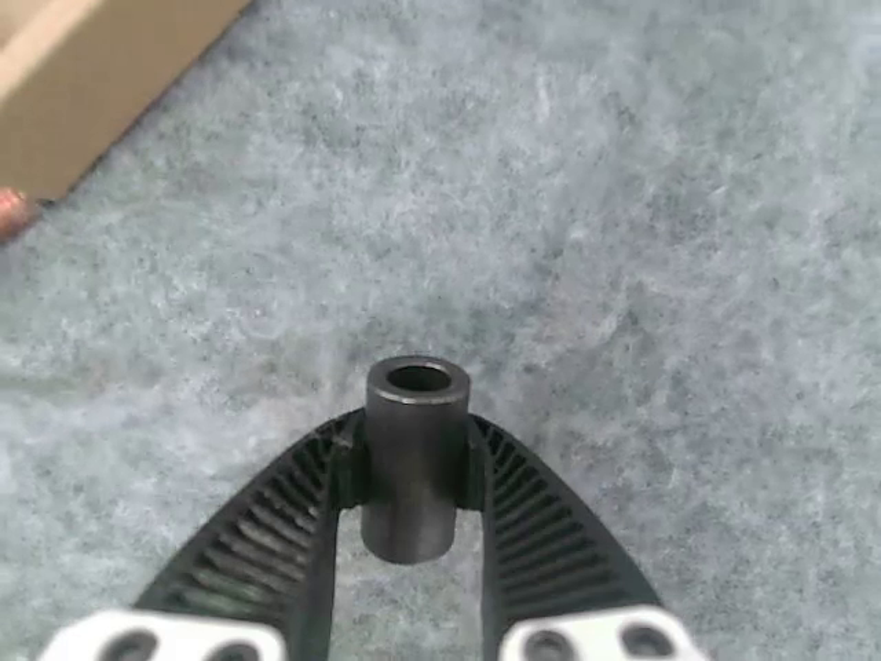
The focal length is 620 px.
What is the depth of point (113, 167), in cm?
14.1
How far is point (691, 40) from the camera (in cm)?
15.1
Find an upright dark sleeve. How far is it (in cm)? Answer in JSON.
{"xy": [415, 415], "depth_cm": 11.0}
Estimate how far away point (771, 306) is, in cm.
15.2
